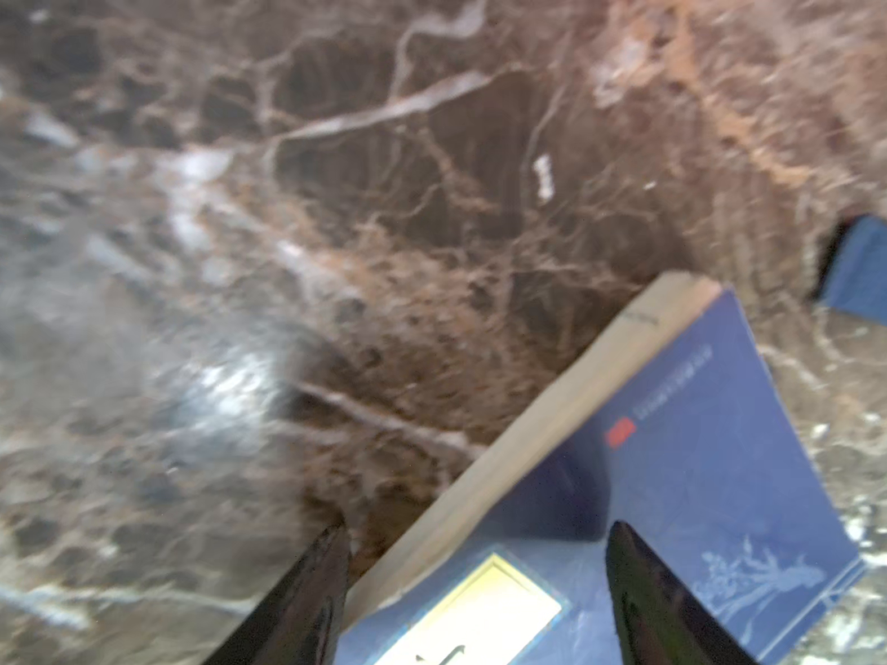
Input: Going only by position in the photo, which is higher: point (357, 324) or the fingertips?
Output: Point (357, 324)
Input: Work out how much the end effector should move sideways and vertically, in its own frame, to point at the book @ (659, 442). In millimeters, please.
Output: 47 mm to the right, 21 mm up
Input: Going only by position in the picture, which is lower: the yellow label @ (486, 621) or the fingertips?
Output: The yellow label @ (486, 621)
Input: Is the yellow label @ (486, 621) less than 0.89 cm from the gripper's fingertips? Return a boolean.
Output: False
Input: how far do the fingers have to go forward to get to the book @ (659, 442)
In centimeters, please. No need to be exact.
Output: 1 cm
